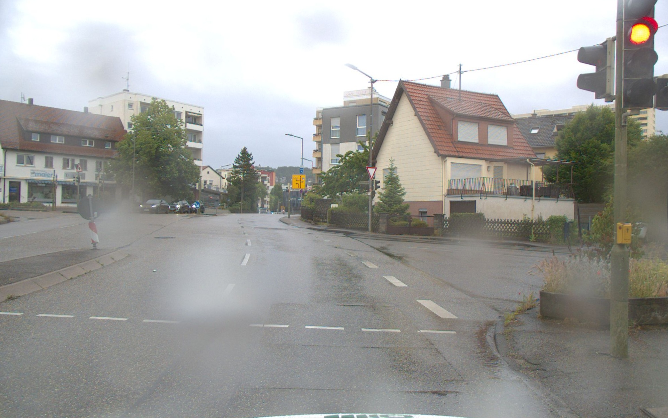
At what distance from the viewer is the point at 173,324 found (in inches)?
271

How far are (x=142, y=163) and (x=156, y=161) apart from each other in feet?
13.7

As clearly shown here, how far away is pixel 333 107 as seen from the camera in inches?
2555

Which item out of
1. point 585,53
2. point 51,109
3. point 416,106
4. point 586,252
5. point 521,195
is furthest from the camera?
point 51,109

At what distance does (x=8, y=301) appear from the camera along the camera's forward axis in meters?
8.04

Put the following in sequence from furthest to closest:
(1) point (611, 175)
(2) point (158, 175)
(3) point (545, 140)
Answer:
(2) point (158, 175)
(3) point (545, 140)
(1) point (611, 175)

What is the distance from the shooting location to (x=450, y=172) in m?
32.8

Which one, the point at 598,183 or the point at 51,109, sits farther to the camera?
the point at 51,109

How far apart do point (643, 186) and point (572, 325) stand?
25784 millimetres

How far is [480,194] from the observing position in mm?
30295

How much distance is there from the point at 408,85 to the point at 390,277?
2552 cm

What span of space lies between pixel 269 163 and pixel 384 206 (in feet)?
105

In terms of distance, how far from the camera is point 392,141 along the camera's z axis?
37291 millimetres

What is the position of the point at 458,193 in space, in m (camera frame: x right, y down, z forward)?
(6.96, -0.67, 33.04)

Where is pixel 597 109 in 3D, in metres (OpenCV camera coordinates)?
(18.93, -6.70, 41.26)

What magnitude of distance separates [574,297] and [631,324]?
0.69 meters

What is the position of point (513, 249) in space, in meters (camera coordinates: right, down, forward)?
(6.52, 1.55, 21.00)

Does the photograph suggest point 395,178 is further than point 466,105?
No

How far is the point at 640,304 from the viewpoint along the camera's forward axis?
668cm

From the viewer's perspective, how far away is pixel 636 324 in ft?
21.8

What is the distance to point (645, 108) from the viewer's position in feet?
17.4

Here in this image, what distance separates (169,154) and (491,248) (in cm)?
5875

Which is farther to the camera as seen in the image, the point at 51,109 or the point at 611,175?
the point at 51,109
